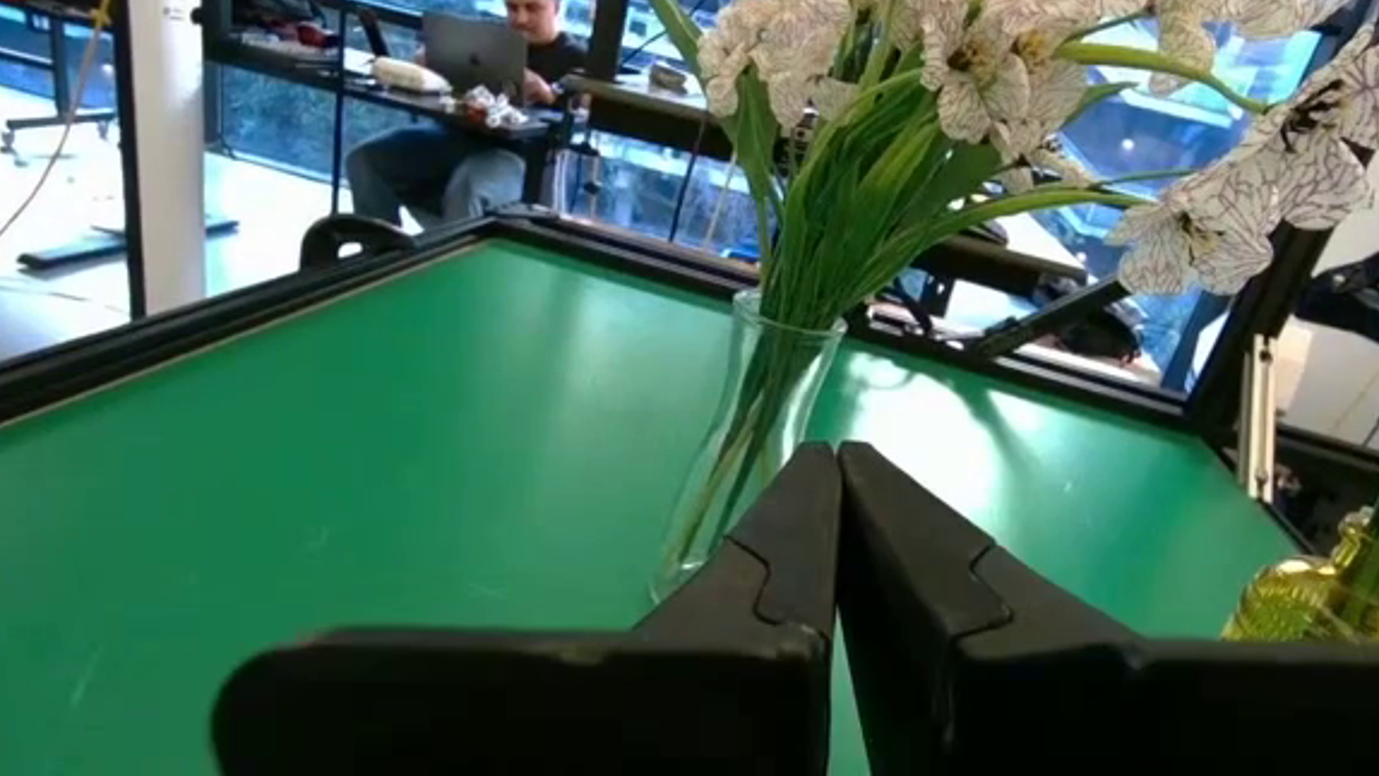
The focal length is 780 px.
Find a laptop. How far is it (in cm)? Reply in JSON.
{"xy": [474, 46], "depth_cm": 232.0}
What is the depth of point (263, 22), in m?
2.34
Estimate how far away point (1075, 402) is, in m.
0.77
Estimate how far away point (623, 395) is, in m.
0.55
